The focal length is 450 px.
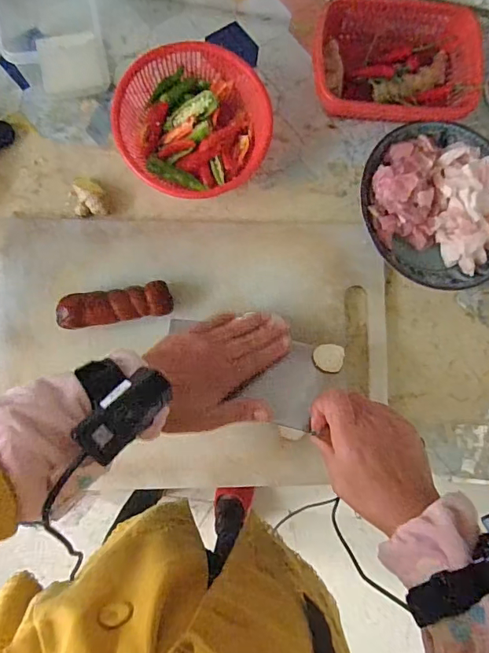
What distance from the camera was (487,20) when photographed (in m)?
0.539

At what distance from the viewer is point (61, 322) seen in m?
0.479

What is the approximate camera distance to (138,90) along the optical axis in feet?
1.728

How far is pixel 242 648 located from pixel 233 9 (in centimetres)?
69.0

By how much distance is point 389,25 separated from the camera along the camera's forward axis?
52.7cm

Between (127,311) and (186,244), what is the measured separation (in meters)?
0.110

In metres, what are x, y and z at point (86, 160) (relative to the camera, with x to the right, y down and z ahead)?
(-0.189, -0.198, 0.544)

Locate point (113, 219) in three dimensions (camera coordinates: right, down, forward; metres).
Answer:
(-0.155, -0.126, 0.539)

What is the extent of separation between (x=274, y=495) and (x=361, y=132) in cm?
112.6

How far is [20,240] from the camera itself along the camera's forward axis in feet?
1.695

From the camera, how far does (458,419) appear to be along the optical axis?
1.798 feet

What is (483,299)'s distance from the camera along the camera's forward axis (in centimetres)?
56.4

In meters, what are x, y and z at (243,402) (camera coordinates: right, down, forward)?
(-0.001, 0.066, 0.398)

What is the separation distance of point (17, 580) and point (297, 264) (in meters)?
0.550

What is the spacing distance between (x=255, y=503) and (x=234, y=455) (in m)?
0.975

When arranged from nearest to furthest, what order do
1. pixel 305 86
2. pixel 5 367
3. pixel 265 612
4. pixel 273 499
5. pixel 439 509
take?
pixel 439 509 < pixel 265 612 < pixel 5 367 < pixel 305 86 < pixel 273 499

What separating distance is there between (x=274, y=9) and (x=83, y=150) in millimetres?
289

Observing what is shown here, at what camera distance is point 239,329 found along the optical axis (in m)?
0.465

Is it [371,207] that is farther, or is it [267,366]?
[371,207]

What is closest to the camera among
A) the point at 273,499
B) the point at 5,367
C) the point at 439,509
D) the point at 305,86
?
the point at 439,509

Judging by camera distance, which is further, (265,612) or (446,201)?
(446,201)

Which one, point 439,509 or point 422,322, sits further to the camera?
point 422,322

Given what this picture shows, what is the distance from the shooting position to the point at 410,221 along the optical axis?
1.701 feet
